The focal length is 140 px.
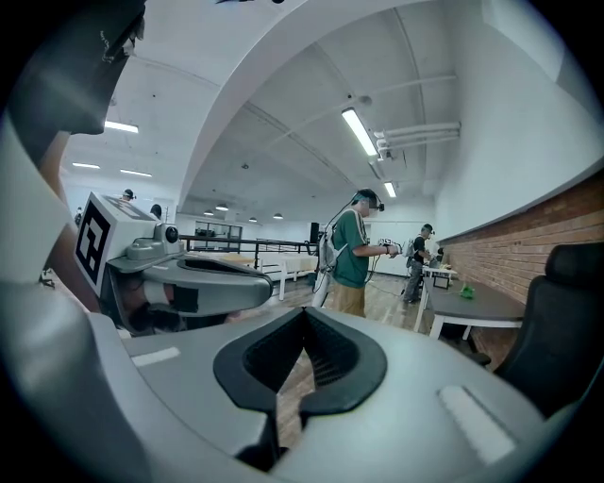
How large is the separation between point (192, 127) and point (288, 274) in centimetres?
409.5

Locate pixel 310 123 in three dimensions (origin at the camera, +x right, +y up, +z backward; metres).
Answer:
(0.162, 2.324, -2.418)

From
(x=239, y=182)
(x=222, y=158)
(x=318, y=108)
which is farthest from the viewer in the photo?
(x=239, y=182)

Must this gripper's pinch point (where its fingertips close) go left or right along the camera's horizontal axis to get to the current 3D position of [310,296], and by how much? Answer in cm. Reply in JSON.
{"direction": "right", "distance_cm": 15.5}

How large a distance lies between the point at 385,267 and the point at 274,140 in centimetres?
590.7

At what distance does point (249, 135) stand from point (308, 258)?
119.31 inches

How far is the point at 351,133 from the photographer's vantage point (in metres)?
2.583

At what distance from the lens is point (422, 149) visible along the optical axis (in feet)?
7.372

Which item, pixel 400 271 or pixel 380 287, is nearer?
pixel 380 287

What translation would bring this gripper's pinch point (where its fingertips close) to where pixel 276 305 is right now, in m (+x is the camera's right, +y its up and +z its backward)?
(-0.437, -1.104, -2.172)

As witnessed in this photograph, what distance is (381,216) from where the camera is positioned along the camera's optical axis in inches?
216.63

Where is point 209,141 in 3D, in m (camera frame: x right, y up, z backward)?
(-1.167, 1.217, -1.391)

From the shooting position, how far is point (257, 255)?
10.348 ft

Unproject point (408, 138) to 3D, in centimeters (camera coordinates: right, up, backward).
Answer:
(166.6, 158.0, -166.6)

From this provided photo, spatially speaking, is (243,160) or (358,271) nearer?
(358,271)

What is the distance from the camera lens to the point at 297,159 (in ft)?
11.784

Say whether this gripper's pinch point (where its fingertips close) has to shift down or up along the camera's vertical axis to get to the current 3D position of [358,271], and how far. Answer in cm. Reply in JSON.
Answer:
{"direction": "down", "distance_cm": 22.1}

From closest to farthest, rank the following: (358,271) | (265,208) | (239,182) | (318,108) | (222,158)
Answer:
(358,271) → (318,108) → (222,158) → (239,182) → (265,208)

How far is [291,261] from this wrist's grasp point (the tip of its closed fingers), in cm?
255.5

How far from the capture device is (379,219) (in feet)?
18.217

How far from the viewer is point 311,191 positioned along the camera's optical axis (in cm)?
535.3

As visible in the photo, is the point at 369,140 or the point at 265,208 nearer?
the point at 369,140

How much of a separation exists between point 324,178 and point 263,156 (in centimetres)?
217.2

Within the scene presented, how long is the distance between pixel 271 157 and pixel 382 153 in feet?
8.767

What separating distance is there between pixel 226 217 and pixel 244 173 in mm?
2006

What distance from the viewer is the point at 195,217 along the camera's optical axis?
5.061 meters

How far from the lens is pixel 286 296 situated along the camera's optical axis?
2.714m
